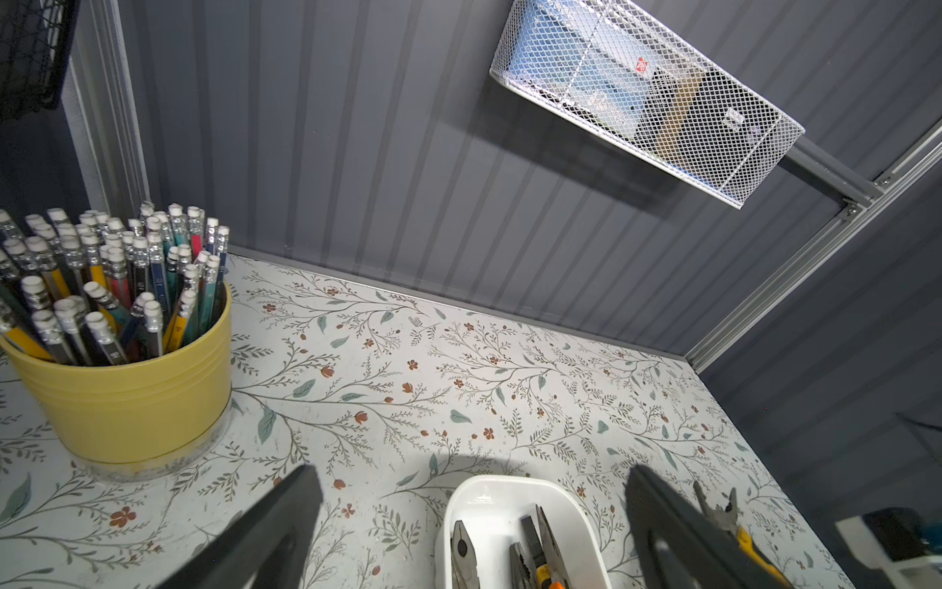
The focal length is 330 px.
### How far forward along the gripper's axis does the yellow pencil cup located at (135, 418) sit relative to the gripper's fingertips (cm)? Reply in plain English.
The remaining forward travel before the fingers are even with the yellow pencil cup located at (135, 418) is 10.6 cm.

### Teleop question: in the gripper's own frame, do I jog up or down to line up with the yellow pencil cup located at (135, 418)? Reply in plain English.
For pointing at the yellow pencil cup located at (135, 418), the required vertical shift in the end effector's frame is down.

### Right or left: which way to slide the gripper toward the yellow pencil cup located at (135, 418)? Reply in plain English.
To grasp the yellow pencil cup located at (135, 418), the jaws have to slide left.

